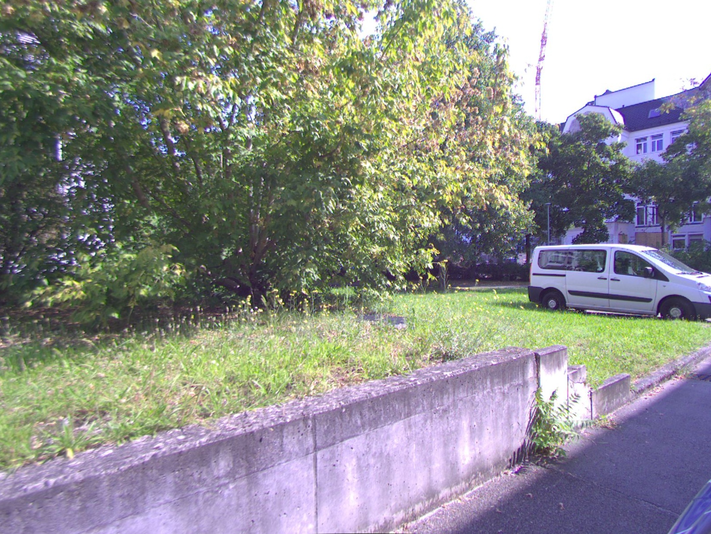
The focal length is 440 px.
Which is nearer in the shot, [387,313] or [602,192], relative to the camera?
[387,313]

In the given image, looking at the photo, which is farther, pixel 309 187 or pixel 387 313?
pixel 387 313

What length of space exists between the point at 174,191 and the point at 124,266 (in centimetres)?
235

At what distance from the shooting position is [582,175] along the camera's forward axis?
83.2 feet

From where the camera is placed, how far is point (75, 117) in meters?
3.44

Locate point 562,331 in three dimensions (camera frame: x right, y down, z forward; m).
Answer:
(3.44, 1.02, 7.23)

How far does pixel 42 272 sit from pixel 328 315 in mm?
2909

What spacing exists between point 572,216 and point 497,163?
22037mm

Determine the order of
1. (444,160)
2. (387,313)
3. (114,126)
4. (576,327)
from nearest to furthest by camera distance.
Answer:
(114,126) < (444,160) < (387,313) < (576,327)

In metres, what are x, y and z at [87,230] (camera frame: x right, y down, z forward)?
(-2.57, -0.34, 4.32)

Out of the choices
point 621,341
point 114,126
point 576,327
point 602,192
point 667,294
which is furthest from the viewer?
point 602,192

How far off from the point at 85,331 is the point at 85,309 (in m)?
0.80

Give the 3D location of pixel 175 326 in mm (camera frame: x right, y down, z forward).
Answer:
(-1813, 582, 4526)

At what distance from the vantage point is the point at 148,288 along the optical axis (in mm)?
3747

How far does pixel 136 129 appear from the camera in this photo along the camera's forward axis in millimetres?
4115

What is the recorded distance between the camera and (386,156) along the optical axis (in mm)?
4584

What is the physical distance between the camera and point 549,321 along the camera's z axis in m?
8.18

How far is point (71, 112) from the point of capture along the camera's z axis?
11.3ft

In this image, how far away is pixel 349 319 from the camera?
5.22m

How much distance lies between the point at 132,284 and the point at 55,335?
1085mm

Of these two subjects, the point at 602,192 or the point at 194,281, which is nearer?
the point at 194,281

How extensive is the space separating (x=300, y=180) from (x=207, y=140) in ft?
3.27

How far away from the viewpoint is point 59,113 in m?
3.38
